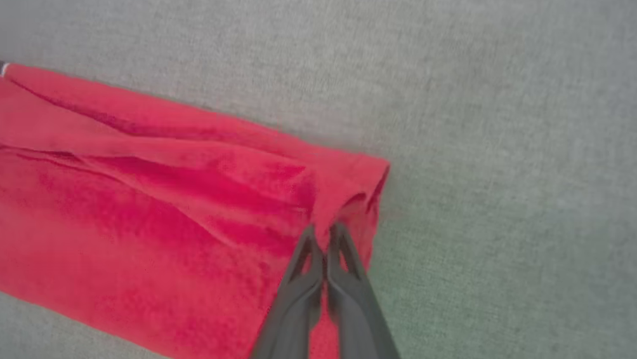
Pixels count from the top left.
Is the point at [14, 47] in excess of 11 centimeters from the lens? Format: JSON
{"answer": true}
depth of the point at [81, 177]
I need it in centimeters. No need to be exact. Format: JSON
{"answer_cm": 16}
Taking 40 centimeters as the threshold, is the point at [413, 177] beyond it from the camera? Format: JSON
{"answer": false}
The point at [44, 71] is how far from the camera? I need it in centimeters. No need to be exact. Format: JSON
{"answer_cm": 18}
